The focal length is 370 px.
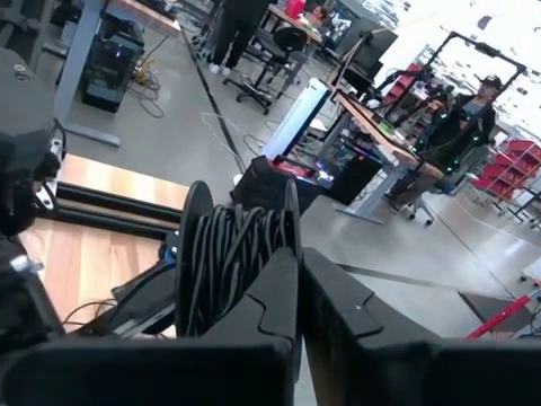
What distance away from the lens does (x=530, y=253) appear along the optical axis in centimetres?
484.5

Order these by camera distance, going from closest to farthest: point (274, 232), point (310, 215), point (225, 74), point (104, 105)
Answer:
point (274, 232) → point (104, 105) → point (310, 215) → point (225, 74)

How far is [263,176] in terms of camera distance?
2.209m

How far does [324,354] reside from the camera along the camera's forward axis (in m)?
0.073

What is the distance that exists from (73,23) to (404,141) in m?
2.712

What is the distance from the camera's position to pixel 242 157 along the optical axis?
3074mm

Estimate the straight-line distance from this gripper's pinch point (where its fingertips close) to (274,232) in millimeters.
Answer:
15

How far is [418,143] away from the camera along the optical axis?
330.7 centimetres

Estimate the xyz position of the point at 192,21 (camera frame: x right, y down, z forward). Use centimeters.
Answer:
(-105.7, -243.4, 482.3)

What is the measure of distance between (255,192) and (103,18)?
1.318 metres

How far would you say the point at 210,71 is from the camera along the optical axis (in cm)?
437.5

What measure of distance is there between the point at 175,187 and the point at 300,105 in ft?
5.560

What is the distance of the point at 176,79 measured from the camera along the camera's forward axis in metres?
3.635

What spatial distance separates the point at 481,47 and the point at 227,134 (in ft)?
7.955

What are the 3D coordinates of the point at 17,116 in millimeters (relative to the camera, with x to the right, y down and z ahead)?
(-113, -38, 157)

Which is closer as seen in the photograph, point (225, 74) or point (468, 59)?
point (468, 59)

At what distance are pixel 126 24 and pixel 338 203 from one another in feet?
7.409

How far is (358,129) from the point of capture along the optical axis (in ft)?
12.023

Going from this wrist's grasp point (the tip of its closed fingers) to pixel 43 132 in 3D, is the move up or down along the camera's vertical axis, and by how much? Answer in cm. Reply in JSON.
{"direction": "up", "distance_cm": 5.1}

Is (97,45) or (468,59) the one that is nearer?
(97,45)

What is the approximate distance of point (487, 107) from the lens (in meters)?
3.204

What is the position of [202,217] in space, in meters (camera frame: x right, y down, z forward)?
(-0.023, 0.005, 0.123)

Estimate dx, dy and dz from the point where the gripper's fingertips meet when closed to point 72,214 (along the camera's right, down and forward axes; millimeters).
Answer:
(-318, 1, 450)

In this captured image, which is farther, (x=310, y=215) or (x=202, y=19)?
(x=202, y=19)

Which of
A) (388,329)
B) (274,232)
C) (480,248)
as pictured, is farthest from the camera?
(480,248)

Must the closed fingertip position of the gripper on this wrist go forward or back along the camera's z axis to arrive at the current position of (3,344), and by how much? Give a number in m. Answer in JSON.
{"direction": "forward", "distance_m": 0.043}

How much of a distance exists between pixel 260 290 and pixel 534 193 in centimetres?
581.7
